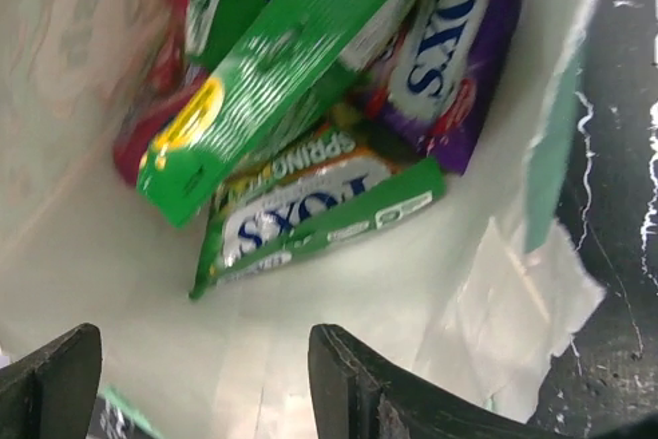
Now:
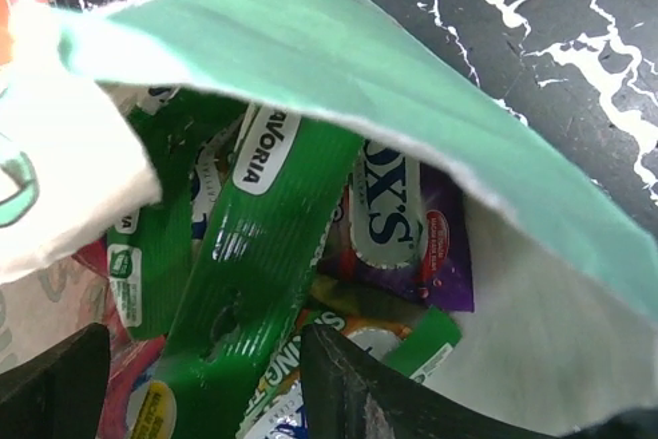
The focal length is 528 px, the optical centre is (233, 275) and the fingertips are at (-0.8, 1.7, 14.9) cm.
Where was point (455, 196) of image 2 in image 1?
[498, 75]
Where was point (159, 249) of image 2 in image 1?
[236, 0]
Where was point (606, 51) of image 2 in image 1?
out of view
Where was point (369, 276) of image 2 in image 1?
[390, 118]
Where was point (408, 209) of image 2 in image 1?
[449, 69]
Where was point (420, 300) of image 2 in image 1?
[423, 151]
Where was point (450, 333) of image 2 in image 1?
[435, 185]
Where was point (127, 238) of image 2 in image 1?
out of view
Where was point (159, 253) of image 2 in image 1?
[235, 3]
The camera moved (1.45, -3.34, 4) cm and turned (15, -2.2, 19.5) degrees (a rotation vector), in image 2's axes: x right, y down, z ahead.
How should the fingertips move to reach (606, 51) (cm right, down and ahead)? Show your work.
In image 1: out of view, so can't triangulate
Depth by eye ≈ 22.3 cm
Right of the camera ≈ 16.0 cm
Down from the camera ≈ -9.6 cm
From the fingertips = (right, down, depth) - fingertips = (16.0, -9.6, 22.3) - (-0.8, 1.7, 14.9) = (16.8, -11.3, 7.4) cm
Would closing now pinch that exact spot? no
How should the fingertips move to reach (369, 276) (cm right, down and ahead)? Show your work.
In image 1: (390, 118)
Lens distortion: small
Corrected for the turn = (390, 118) rotated by (-15, 2.2, -19.5) degrees = (367, 213)
Parallax in y = 213 - 276 = -63 px
Pixels from centre = 213 - 275 = -62 px
Depth = (focal length * move down - pixels from centre * move ahead) / parallax = (528 * (-3.34) - (-62) * 4) / (-63) = (-1763.52 - (-248)) / (-63) = -1515.52 / (-63) = 24.1 cm
Right of the camera = (x - centre x) * depth / focal length = (369 - 233) * 24.1 / 528 = 6.2 cm
Down from the camera = (y - centre y) * depth / focal length = (276 - 275) * 24.1 / 528 = 0.0 cm
From the fingertips = (right, down, depth) - fingertips = (6.2, 0.0, 24.1) - (-0.8, 1.7, 14.9) = (7.0, -1.7, 9.2) cm
Would closing now pinch that exact spot? no
